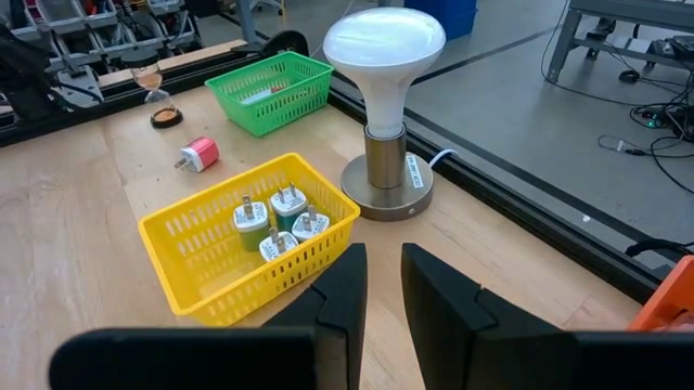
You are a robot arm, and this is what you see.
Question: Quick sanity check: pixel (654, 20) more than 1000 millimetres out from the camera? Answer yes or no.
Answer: Yes

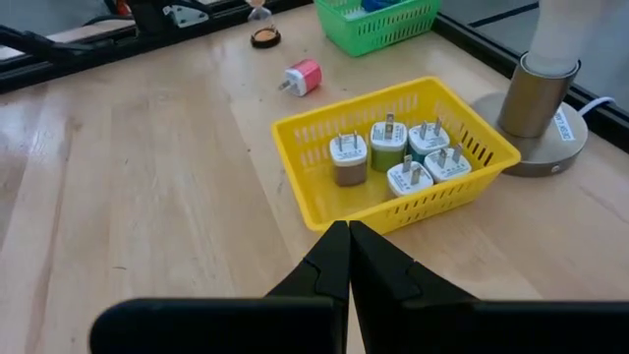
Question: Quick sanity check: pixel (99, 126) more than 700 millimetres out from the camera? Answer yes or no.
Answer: No

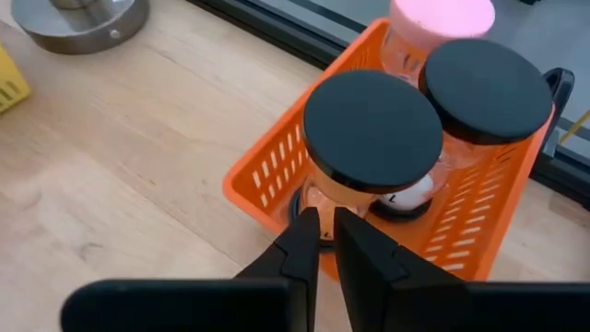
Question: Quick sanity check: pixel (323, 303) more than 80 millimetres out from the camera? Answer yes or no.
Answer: Yes

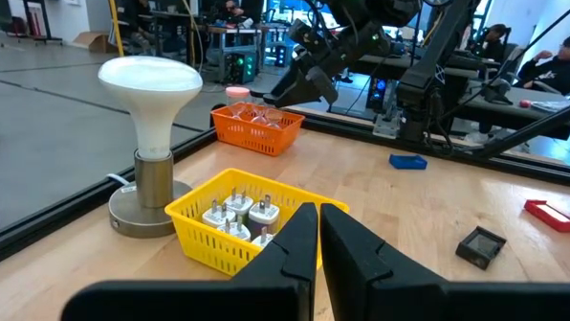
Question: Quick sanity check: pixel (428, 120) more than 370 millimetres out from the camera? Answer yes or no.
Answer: Yes

